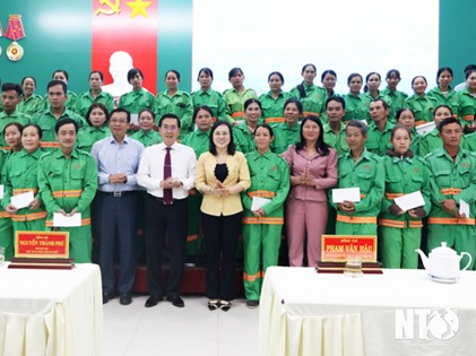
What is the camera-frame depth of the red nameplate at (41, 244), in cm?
244.1
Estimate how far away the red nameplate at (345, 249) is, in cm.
237.9
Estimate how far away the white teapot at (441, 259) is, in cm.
216.8
